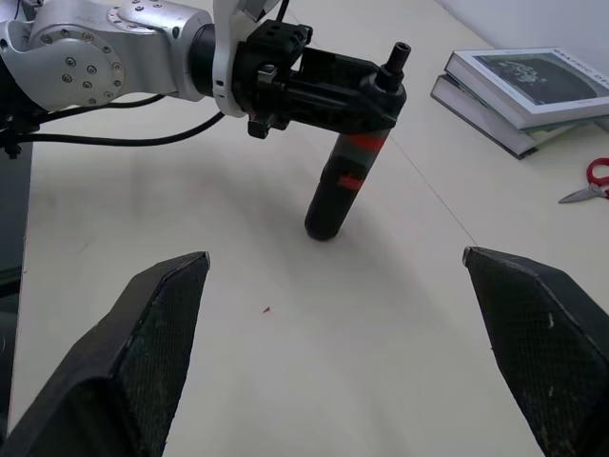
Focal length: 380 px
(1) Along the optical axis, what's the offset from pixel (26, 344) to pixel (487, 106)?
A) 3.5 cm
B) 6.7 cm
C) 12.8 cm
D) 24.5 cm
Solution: D)
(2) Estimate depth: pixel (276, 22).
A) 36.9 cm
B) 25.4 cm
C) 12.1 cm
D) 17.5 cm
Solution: B)
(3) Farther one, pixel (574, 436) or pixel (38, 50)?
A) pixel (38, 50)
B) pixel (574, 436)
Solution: A)
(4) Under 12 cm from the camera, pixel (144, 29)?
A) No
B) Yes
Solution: A)
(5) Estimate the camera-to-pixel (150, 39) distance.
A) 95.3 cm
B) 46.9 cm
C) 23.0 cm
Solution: C)
